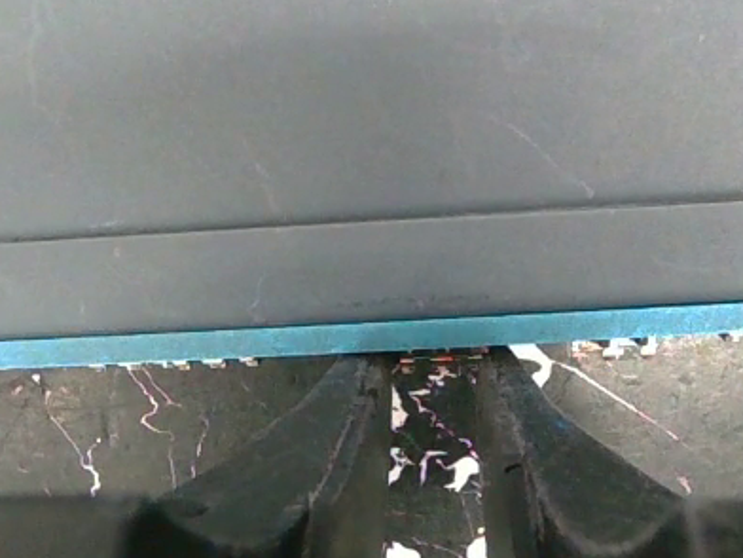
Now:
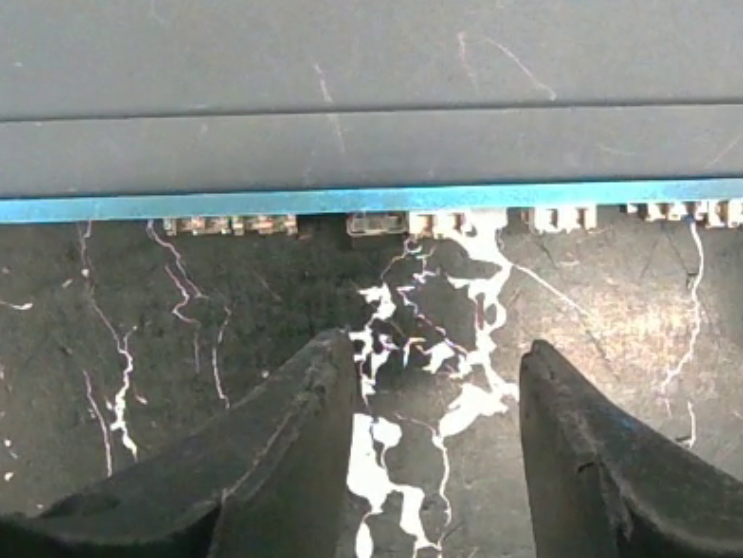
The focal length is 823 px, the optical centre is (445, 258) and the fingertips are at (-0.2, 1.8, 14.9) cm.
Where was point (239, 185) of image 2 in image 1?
[167, 323]
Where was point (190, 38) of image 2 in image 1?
[87, 135]
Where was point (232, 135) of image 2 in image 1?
[152, 260]
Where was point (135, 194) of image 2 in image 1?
[36, 337]
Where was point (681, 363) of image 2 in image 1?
out of view
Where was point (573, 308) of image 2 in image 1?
[635, 415]
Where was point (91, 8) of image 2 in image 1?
out of view
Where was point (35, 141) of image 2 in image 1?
out of view
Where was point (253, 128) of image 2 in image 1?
[178, 250]
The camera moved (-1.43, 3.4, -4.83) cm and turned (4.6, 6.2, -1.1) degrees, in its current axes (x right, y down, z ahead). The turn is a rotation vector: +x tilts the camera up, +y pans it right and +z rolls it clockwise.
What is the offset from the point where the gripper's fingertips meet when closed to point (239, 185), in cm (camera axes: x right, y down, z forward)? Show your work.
Same point in image 1: (167, 323)
Lens distortion: small
Corrected for the turn = (167, 323) rotated by (-4.6, -6.2, 1.1) degrees = (58, 388)
Disparity in y = 388 - 185 = 203 px
Pixels from centre = 388 - 258 = 130 px
Depth = (focal length * move down - pixels from centre * move ahead) / disparity = (823 * 3.4 - 130 * (-4.83)) / 203 = (2798.2 - (-627.9)) / 203 = 3426.1 / 203 = 16.9 cm
Right of the camera = (x - centre x) * depth / focal length = (239 - 445) * 16.9 / 823 = -4.2 cm
Down from the camera = (y - centre y) * depth / focal length = (185 - 258) * 16.9 / 823 = -1.5 cm
Offset = (right, down, depth) - fingertips = (-4.2, -1.5, 16.9) - (-0.2, 1.8, 14.9) = (-4.0, -3.3, 2.0) cm
Between the fingers? no
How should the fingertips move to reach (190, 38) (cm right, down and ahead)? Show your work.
Same point in image 1: (87, 135)
Lens distortion: small
Corrected for the turn = (87, 135) rotated by (-4.6, -6.2, 1.1) degrees = (-19, 189)
Disparity in x = -19 - 190 = -209 px
Pixels from centre = -19 - 445 = -464 px
Depth = (focal length * move right - pixels from centre * move ahead) / disparity = (823 * (-1.43) - (-464) * (-4.83)) / (-209) = (-1176.89 - 2241.12) / (-209) = -3418.01 / (-209) = 16.4 cm
Right of the camera = (x - centre x) * depth / focal length = (190 - 445) * 16.4 / 823 = -5.1 cm
Down from the camera = (y - centre y) * depth / focal length = (38 - 258) * 16.4 / 823 = -4.4 cm
Offset = (right, down, depth) - fingertips = (-5.1, -4.4, 16.4) - (-0.2, 1.8, 14.9) = (-4.9, -6.2, 1.5) cm
Between the fingers? no
